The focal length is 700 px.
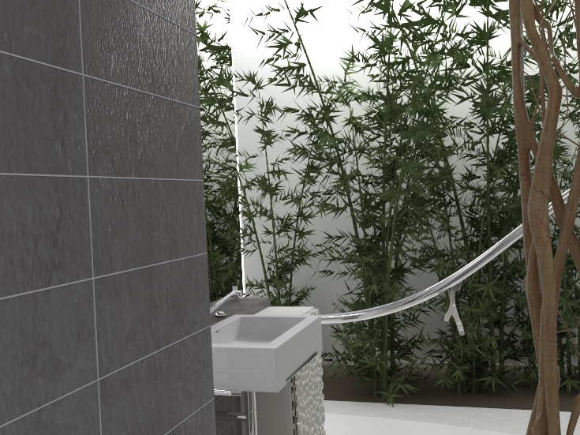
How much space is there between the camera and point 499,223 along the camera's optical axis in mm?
5579

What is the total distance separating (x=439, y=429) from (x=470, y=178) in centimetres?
221

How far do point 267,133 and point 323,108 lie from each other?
55 cm

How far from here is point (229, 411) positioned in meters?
2.73

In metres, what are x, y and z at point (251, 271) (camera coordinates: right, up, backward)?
(-0.37, -0.51, -6.69)

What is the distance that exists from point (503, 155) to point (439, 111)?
74 centimetres

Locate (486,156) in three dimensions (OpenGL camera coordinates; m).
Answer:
(1.50, 0.46, -5.42)

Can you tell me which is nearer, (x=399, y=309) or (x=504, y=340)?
(x=399, y=309)

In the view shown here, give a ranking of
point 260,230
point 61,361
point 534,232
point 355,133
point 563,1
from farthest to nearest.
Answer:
point 260,230 > point 355,133 > point 563,1 > point 534,232 > point 61,361

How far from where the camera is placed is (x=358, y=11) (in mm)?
6314

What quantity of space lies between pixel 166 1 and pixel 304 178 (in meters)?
4.47

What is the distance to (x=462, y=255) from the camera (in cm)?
552

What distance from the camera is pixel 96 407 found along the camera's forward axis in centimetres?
90

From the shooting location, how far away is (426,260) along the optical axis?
5.40 metres

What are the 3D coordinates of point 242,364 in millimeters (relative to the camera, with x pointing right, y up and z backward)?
(-161, -496, -2365)

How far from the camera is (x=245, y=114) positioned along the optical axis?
6644mm

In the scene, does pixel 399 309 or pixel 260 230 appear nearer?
pixel 399 309

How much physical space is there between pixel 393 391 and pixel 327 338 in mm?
1387

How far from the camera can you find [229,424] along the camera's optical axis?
2957 mm

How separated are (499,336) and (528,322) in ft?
0.86

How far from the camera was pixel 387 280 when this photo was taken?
527cm

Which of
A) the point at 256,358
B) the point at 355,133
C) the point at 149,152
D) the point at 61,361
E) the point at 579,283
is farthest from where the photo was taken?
the point at 355,133

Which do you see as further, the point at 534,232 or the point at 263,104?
the point at 263,104
